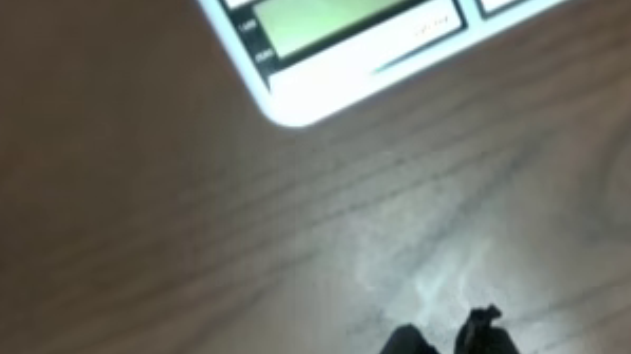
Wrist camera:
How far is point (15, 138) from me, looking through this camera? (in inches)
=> 9.5
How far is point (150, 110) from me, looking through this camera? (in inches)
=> 9.4
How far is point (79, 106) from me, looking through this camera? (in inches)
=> 9.4
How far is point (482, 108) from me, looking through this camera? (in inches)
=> 9.6
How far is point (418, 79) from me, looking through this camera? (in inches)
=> 9.5
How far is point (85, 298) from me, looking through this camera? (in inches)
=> 10.1
